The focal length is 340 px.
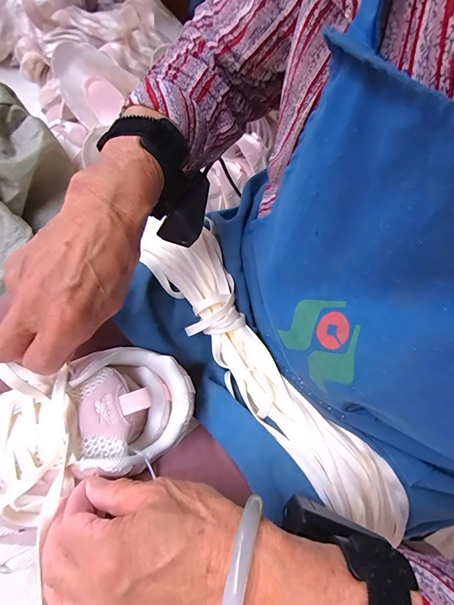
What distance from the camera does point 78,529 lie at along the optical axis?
18.3 centimetres

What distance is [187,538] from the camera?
6.75 inches

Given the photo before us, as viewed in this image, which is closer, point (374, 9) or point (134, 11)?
point (374, 9)

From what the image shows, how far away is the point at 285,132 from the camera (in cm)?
26.8

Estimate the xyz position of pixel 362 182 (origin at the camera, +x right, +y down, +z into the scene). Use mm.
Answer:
(75, -66, 188)

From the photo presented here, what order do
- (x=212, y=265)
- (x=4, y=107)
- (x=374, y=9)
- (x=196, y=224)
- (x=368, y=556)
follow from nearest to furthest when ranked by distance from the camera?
(x=374, y=9) < (x=368, y=556) < (x=196, y=224) < (x=212, y=265) < (x=4, y=107)

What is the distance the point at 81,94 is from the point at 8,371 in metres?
0.744

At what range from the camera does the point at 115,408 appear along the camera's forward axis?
25.7cm

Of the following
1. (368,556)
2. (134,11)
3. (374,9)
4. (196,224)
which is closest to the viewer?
(374,9)

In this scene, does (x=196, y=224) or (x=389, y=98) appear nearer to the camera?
(x=389, y=98)

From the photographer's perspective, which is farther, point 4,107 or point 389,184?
point 4,107

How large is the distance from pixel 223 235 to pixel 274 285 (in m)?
0.123

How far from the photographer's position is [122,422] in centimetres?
25.5

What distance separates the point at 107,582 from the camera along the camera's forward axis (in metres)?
0.159

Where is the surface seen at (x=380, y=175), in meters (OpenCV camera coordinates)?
(0.080, -0.066, 0.178)

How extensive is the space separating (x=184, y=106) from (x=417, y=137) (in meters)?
0.174

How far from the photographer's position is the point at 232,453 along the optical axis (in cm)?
27.9

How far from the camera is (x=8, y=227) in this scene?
0.567 m

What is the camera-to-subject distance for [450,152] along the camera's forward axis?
0.140 metres

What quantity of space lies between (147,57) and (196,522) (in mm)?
1209

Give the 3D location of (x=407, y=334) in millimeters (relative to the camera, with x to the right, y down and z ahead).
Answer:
(97, 17, 184)

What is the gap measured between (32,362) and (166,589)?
14.7 centimetres

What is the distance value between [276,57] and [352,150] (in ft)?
0.384
